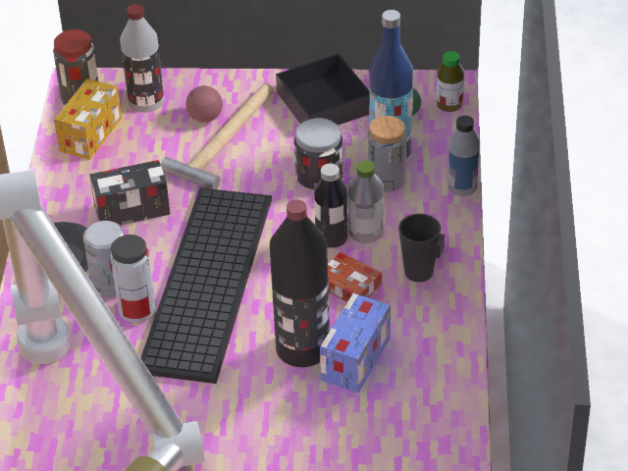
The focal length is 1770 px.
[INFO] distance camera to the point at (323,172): 2.93 m
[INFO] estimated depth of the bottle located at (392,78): 3.04 m
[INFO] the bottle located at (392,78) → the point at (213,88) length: 0.38 m
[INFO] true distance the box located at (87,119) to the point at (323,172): 0.49 m
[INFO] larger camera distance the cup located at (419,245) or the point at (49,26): the point at (49,26)
